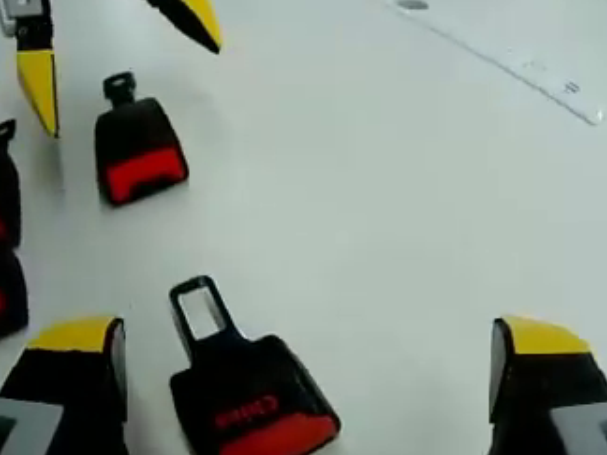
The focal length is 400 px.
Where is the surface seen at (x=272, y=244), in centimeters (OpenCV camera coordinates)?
(-1.5, 0.9, 20.1)

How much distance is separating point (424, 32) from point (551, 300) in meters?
0.297

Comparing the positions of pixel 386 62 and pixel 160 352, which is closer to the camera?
pixel 160 352

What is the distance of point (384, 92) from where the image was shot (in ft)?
0.930

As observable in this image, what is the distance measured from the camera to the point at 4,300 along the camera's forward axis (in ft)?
0.485

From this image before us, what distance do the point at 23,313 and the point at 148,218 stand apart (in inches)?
3.55

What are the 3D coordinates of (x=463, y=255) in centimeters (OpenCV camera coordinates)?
(8.2, 1.7, 19.2)

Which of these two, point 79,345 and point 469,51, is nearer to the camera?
point 79,345

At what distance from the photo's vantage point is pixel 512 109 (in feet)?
0.883

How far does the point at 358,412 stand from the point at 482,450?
55mm

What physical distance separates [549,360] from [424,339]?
0.095m

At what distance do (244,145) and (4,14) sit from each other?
17.5 cm

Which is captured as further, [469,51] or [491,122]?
[469,51]

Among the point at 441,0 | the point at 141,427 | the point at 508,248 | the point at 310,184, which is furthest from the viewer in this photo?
the point at 441,0

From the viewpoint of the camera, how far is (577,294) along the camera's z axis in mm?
171

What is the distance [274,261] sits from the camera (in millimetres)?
194

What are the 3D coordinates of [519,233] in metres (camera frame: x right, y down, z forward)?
(0.120, 0.008, 0.198)

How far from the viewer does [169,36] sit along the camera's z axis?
1.184 ft

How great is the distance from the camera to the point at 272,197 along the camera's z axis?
22.0 cm

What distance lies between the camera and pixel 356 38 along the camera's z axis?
0.343m

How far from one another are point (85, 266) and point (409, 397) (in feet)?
0.558

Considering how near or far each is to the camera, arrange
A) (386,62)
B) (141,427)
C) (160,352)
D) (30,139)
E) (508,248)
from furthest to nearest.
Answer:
(386,62) → (30,139) → (508,248) → (160,352) → (141,427)

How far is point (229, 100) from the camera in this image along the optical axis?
0.920 ft
